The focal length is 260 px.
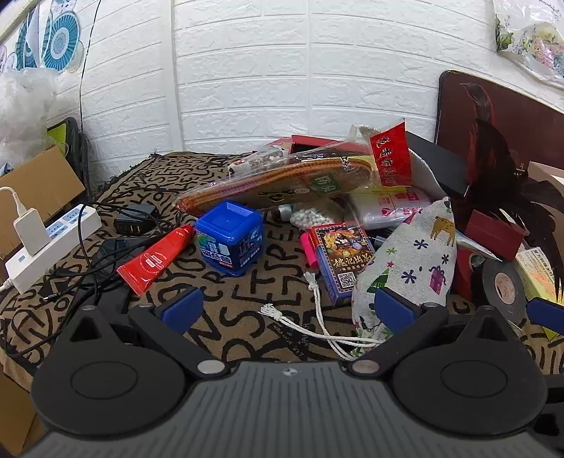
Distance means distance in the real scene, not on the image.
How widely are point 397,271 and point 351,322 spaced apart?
0.063 m

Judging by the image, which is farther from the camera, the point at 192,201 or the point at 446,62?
the point at 446,62

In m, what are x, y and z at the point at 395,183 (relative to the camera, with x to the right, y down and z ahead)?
(0.114, -0.047, 0.264)

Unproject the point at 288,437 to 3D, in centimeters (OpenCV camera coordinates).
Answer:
(0.0, 4.0, 3.8)

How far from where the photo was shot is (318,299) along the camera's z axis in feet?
0.712

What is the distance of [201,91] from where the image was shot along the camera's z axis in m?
0.506

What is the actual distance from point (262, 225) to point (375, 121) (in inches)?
16.26

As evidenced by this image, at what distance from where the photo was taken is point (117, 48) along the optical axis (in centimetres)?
43.2

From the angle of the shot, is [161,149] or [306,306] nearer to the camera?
[306,306]

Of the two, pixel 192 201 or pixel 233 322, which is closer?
pixel 233 322

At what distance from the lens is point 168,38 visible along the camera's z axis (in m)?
0.432

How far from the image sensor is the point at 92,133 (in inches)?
21.60

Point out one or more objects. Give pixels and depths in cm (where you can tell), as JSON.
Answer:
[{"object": "printed cloth pouch", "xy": [412, 261], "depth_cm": 17.5}, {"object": "red tube", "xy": [155, 257], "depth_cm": 25.0}, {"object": "blue cube box", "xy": [229, 236], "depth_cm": 22.7}, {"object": "white power strip", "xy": [53, 243]}, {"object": "card deck", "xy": [342, 261], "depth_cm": 24.1}, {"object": "patterned cloth", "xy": [247, 303], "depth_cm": 22.3}]

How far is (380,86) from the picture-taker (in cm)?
48.2

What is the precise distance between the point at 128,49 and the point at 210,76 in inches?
9.98

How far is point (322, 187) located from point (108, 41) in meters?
0.685

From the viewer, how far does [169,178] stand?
45.5 centimetres

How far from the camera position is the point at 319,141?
286 millimetres
